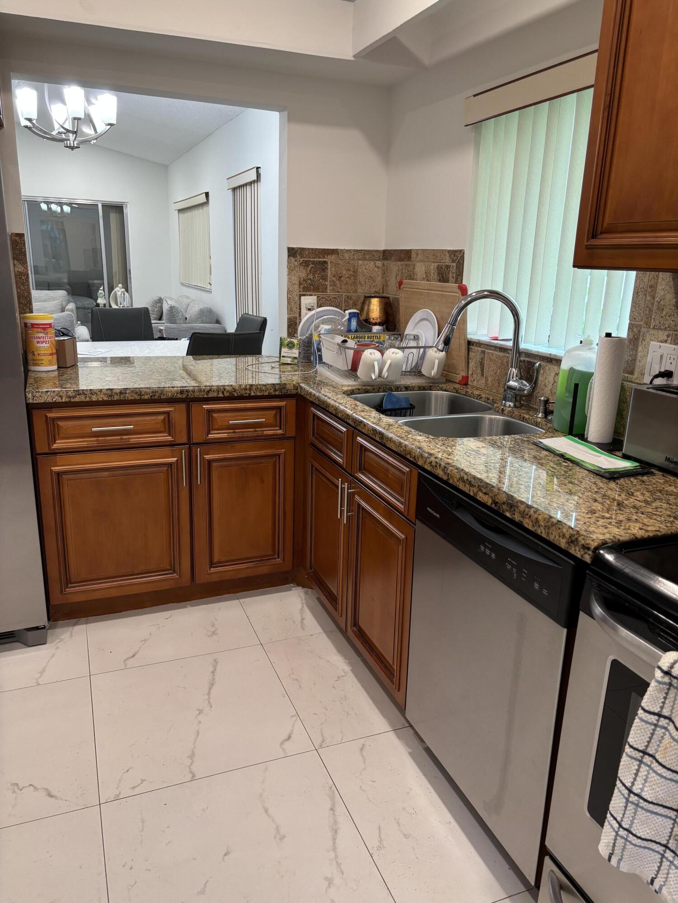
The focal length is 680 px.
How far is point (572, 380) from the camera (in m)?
1.98
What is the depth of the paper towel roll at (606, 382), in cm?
185.9
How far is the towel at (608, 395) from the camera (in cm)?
185.9
